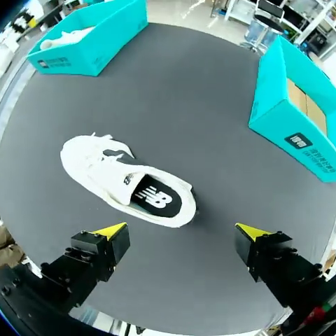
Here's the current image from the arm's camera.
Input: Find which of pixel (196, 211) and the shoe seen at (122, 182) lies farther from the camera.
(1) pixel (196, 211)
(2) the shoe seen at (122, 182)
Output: 1
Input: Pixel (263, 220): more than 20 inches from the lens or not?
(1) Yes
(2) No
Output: 2
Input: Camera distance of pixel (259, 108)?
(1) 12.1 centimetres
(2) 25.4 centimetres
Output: 2
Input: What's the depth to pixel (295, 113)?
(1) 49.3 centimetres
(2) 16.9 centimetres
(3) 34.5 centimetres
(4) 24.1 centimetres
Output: 2
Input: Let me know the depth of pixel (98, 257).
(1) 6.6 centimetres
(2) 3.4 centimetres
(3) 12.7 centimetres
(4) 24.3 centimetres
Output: 1
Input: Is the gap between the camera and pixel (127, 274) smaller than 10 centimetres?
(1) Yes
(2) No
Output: 2
